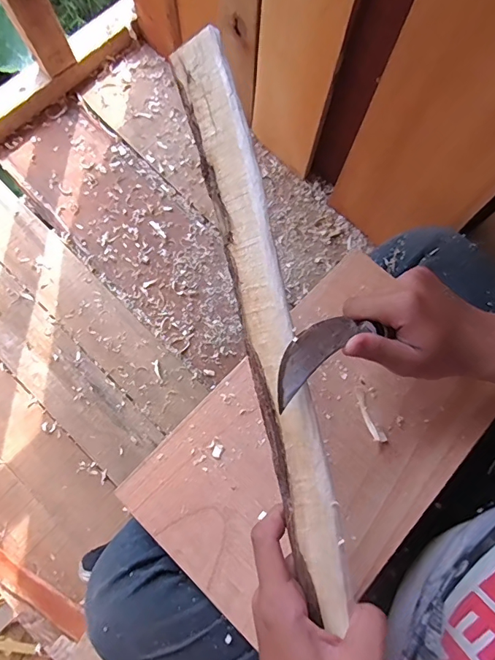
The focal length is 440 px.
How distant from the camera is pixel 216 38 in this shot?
29.3 centimetres

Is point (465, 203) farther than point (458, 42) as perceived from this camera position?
Yes

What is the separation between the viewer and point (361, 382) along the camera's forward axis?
1.338 feet

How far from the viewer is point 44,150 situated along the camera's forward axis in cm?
70.2

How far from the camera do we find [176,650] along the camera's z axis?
35.5 centimetres

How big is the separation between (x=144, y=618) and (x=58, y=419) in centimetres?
32.8

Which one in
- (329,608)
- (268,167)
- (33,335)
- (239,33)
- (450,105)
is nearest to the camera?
(329,608)

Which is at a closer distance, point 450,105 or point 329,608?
point 329,608

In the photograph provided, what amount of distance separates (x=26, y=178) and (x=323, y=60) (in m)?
0.481

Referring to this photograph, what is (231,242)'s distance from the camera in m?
0.294

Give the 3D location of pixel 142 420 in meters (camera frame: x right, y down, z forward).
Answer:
(-0.146, 0.126, 0.612)

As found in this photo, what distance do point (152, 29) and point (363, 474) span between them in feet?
2.397

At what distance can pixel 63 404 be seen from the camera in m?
0.612

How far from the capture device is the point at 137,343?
0.631m

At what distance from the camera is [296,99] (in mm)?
567

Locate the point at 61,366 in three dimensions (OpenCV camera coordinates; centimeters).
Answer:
(-26.5, 5.3, 62.5)

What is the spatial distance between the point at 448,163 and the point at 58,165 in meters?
0.569

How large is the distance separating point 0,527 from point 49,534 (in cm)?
6.4

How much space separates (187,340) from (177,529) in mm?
310

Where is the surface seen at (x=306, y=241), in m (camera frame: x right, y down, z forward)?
(0.090, -0.135, 0.669)

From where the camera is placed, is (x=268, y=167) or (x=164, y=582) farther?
(x=268, y=167)

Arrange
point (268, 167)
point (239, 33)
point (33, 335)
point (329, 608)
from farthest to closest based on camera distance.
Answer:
point (268, 167)
point (33, 335)
point (239, 33)
point (329, 608)

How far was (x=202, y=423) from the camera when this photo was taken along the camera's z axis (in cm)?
39.7
